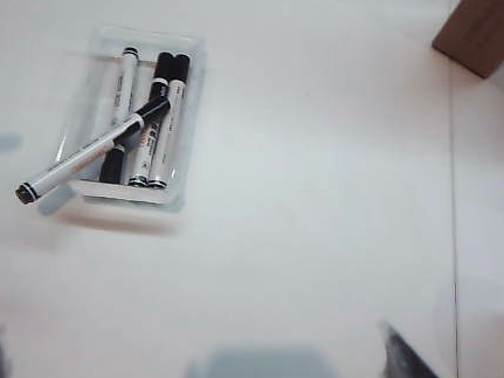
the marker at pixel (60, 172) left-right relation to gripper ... left
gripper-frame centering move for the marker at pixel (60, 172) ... 13 cm left; 15 cm down
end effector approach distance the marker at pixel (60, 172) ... 26 cm
